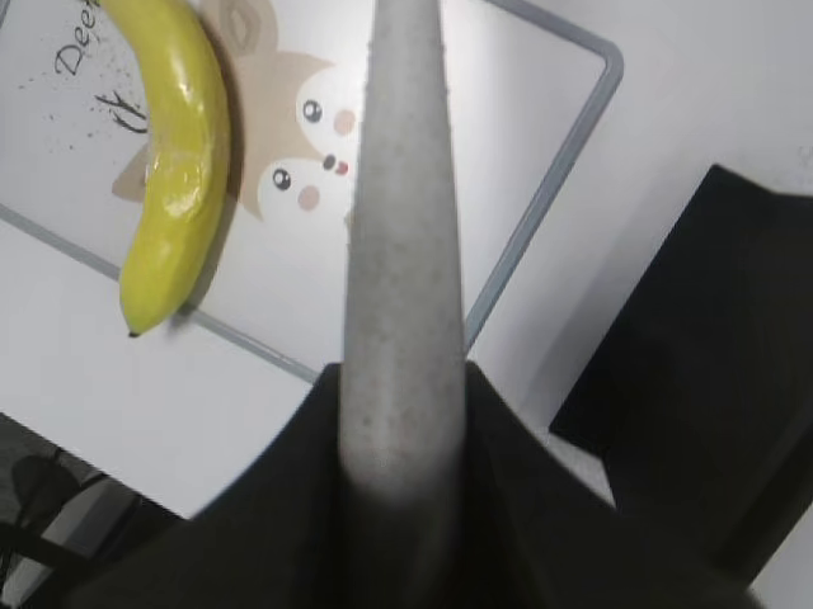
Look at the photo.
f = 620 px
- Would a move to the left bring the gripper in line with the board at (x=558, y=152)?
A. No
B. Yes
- A.
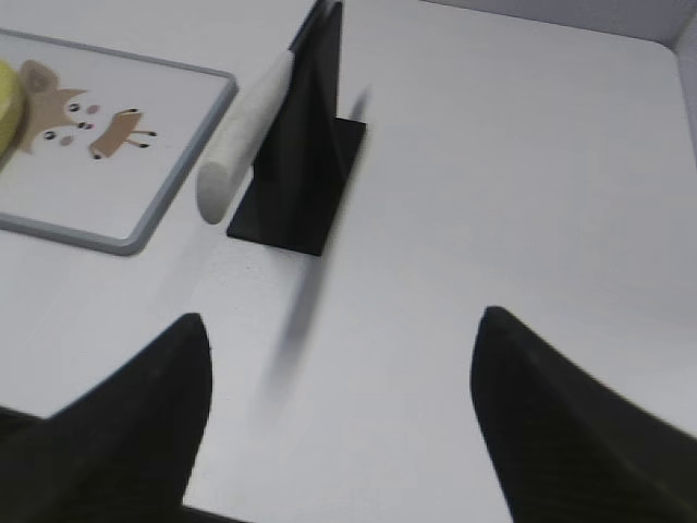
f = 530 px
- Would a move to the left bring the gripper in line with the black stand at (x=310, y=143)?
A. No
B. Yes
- B.
